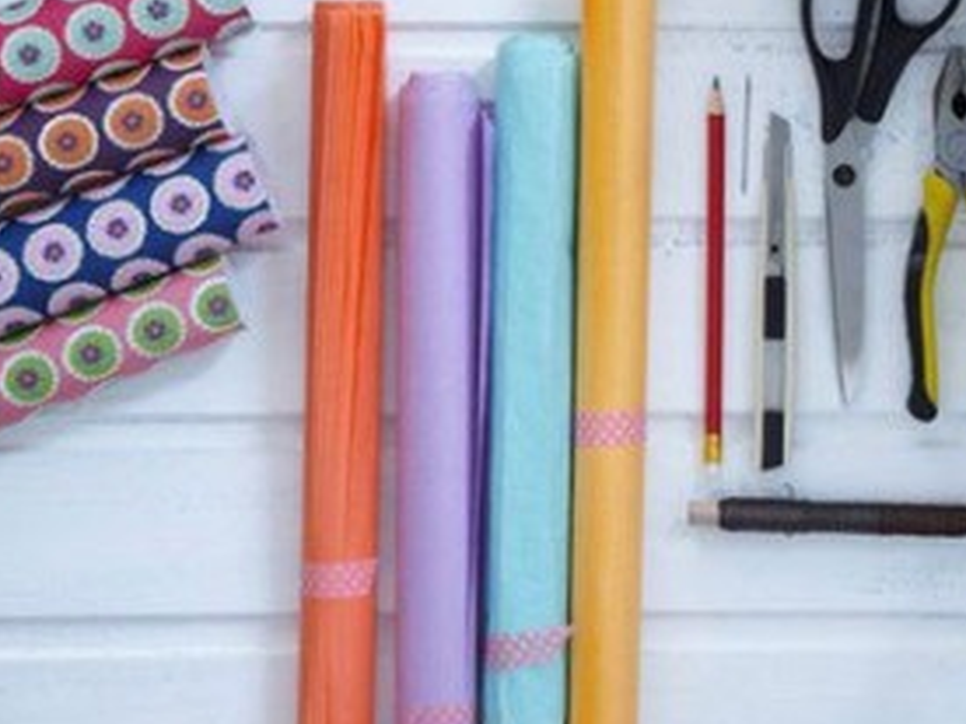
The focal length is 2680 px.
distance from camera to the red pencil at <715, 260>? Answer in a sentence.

I'd say 46.8 inches.

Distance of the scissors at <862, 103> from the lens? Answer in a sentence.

The depth is 46.7 inches.

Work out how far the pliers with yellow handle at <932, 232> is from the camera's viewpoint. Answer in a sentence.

The depth is 46.7 inches.

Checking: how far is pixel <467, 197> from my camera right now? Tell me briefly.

Somewhere near 46.0 inches.

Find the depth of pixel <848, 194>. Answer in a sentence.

It's roughly 46.7 inches from the lens.

